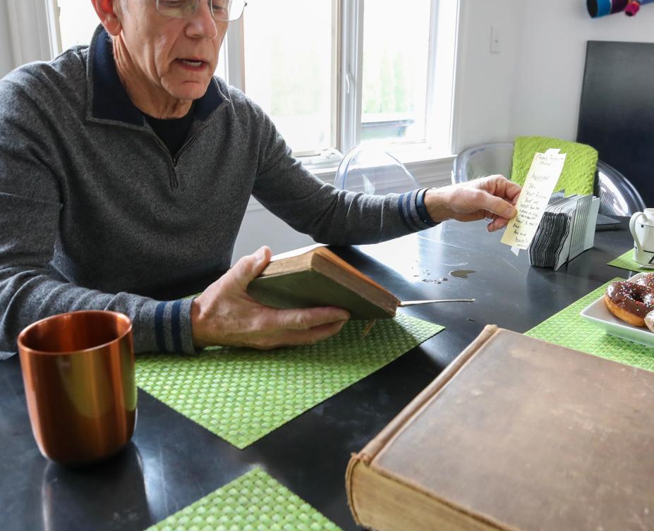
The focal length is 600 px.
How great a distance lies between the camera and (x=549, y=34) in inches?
119

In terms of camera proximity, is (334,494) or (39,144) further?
(39,144)

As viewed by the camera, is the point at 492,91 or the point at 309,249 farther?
the point at 492,91

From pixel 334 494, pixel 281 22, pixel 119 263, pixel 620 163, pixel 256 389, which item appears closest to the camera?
pixel 334 494

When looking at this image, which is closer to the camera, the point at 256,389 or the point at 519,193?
the point at 256,389

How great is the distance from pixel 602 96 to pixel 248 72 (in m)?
1.81

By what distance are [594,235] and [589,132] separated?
1.97m

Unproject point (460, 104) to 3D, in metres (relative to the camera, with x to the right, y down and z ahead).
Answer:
(0.67, -0.81, 2.94)

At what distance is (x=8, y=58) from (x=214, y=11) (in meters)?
0.83

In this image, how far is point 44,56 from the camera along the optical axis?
1.69 meters

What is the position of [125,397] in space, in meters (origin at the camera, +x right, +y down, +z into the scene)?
(-0.19, 0.13, 0.60)

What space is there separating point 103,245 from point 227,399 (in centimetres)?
58

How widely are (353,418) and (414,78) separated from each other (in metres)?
2.58

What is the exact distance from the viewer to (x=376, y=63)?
9.05 ft

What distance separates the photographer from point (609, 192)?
7.76ft

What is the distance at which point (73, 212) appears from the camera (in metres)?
1.12

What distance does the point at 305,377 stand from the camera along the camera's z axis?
0.76 meters

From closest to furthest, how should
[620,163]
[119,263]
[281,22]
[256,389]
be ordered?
[256,389], [119,263], [281,22], [620,163]

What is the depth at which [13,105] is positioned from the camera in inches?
39.5

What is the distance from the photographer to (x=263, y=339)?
0.82m

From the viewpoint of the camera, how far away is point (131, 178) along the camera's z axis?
1.14 meters

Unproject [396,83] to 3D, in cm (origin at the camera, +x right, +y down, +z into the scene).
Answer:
(34, -89, 289)

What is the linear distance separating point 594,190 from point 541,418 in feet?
7.13
